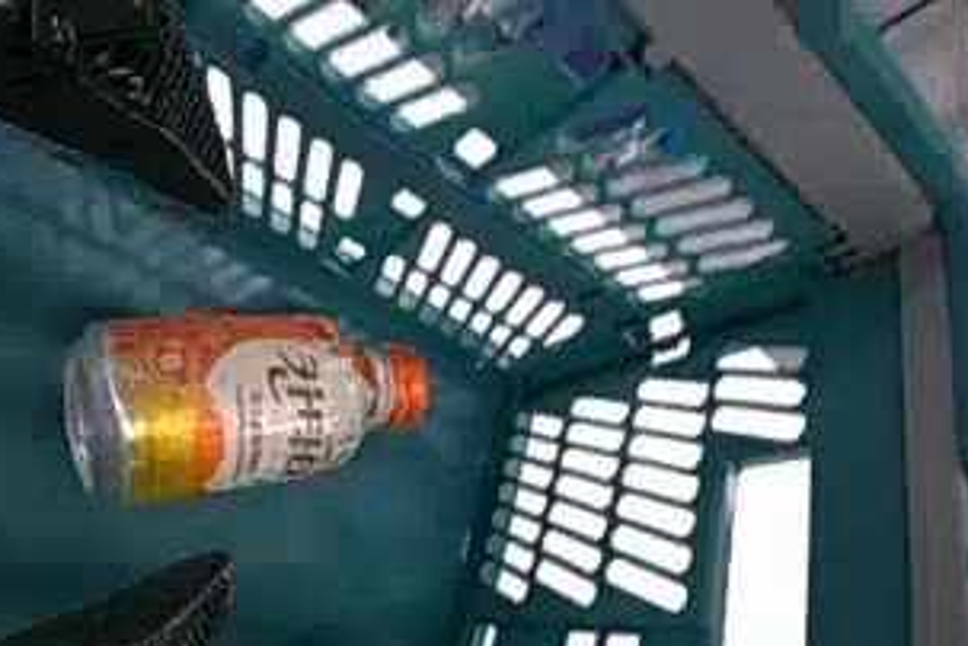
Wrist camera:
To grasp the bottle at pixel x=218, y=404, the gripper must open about 6.0 cm.
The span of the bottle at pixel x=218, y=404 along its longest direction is 13.9 cm.
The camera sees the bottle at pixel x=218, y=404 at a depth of 23.1 cm.
